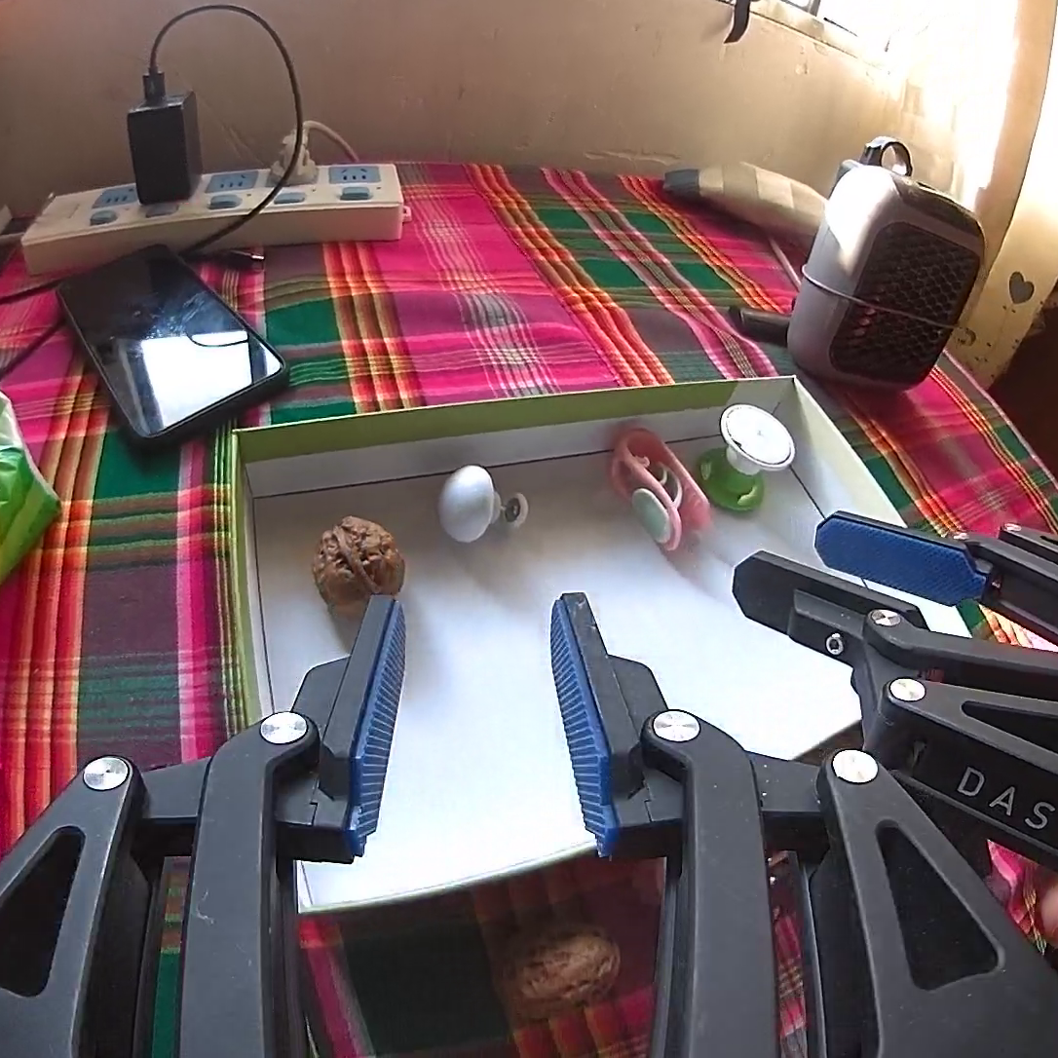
Q: Sweeping your eyes across the image from right to left, which do you reach first, the charger or the white knob?
A: the white knob
Q: Which would a tape measure from the camera show a bigger reading for, the charger or the white knob?
A: the charger
Q: Treating the picture as a map oriented with north at the top, which is further south: the charger or the white knob?
A: the white knob
Q: To slide the pink clip toward the charger, which way do I push it, left or right, from the camera's view?
A: left
Q: Lowering the maximum range of a depth filter until one of the white knob or the charger is dropped, which goes first?
A: the charger
Q: Split the photo with one vertical cut so the black phone and the pink clip land in different parts: is the pink clip in the right or left part?
A: right
